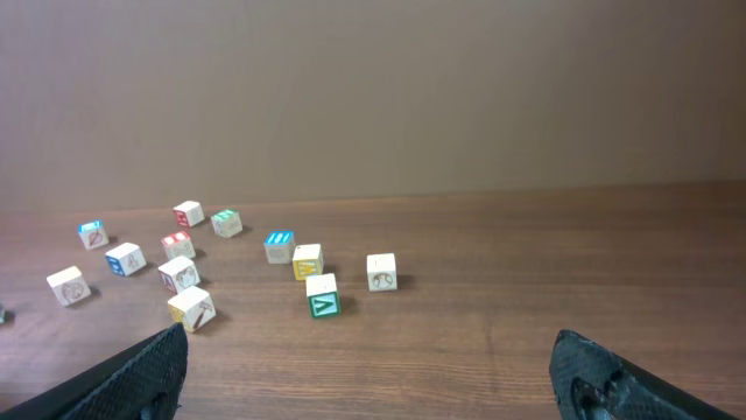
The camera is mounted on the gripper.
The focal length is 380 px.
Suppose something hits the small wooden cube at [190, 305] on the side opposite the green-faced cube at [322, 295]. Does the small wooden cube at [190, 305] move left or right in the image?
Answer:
right
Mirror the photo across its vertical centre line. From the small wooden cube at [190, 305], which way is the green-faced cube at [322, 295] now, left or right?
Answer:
left
